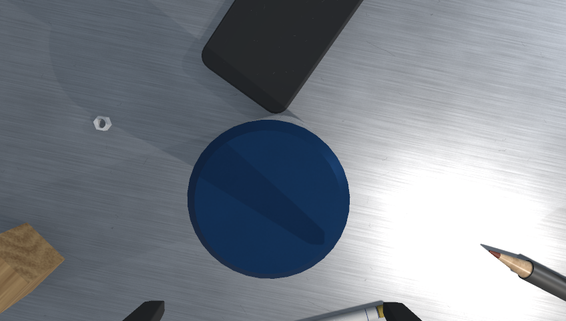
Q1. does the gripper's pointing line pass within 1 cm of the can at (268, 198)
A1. no

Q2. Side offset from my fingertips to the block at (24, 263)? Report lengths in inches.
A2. left 7 in

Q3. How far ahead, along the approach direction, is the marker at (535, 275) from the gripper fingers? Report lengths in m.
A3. approximately 0.13 m

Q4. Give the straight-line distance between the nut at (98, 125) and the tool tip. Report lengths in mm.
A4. approximately 204 mm

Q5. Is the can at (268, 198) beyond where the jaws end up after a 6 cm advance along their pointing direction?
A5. no

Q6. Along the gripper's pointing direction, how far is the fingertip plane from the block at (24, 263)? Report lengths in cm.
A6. approximately 13 cm

